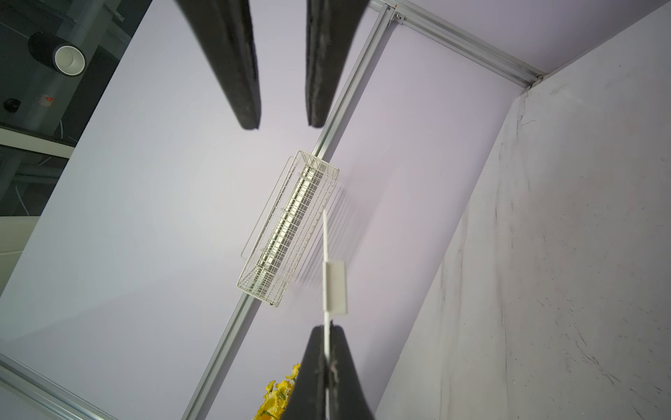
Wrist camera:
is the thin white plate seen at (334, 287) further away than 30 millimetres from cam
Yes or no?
Yes.

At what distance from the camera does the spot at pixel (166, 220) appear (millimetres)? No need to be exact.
Approx. 602 millimetres.

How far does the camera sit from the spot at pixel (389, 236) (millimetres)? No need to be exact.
Approx. 600 millimetres.

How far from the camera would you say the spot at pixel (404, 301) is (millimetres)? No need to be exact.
Approx. 591 millimetres.

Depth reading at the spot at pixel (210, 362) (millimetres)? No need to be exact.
Approx. 562 millimetres.

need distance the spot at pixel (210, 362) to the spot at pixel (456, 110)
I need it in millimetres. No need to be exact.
Approx. 851 millimetres.

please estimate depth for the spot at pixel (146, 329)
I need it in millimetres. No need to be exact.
Approx. 591 millimetres.

